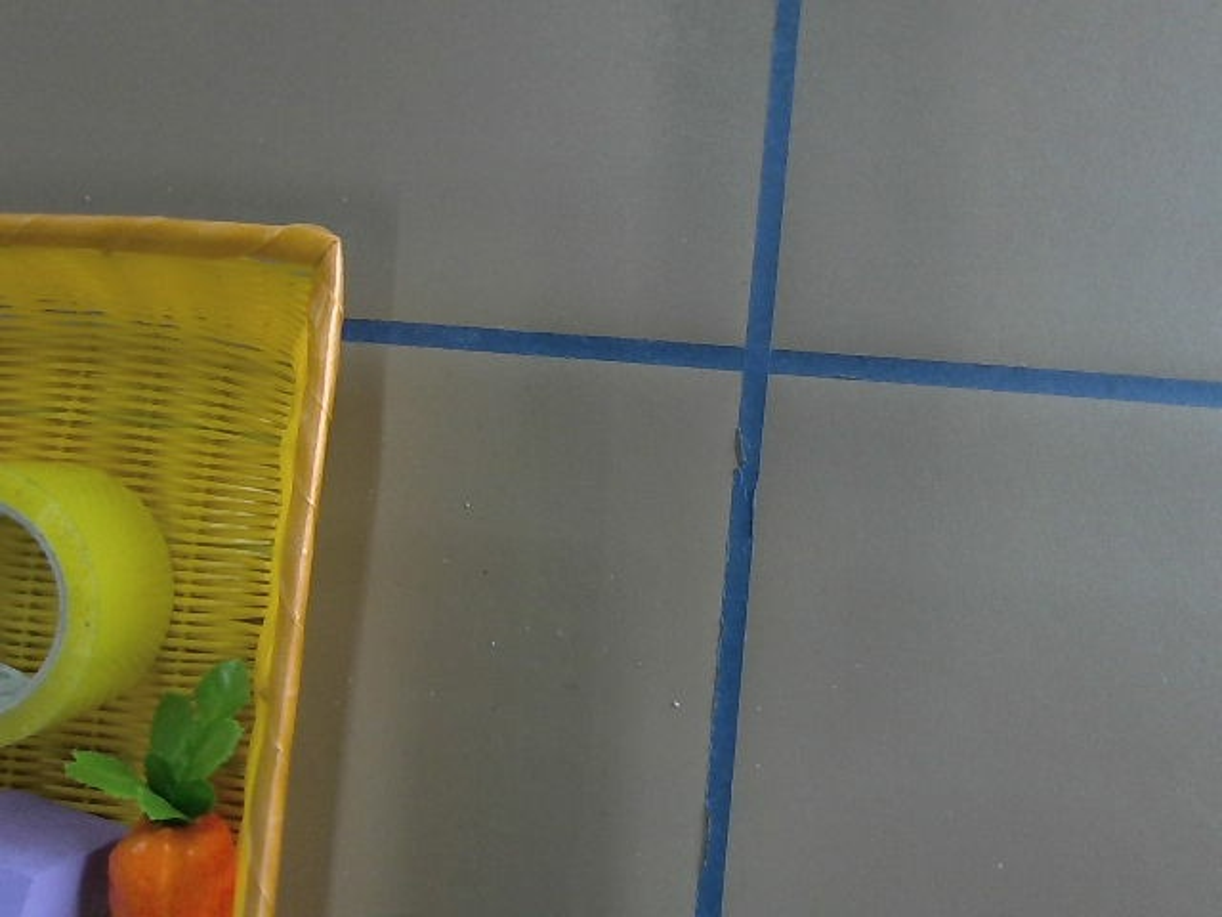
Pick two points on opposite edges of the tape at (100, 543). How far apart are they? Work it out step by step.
True size ≈ 9.5 cm
Edges: (86, 469), (86, 709)
Size in the image = 709 − 469 = 240 px
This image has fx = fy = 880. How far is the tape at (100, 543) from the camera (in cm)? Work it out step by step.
Distance = focal length × true size ÷ size in the image = 880 × 9.5 ÷ 240 = 34.8 cm
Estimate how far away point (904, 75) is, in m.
0.365
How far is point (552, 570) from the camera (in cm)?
36.3
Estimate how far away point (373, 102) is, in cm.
38.3
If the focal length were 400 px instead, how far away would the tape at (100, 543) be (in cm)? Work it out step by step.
Distance = focal length × true size ÷ size in the image = 400 × 9.5 ÷ 240 = 15.8 cm
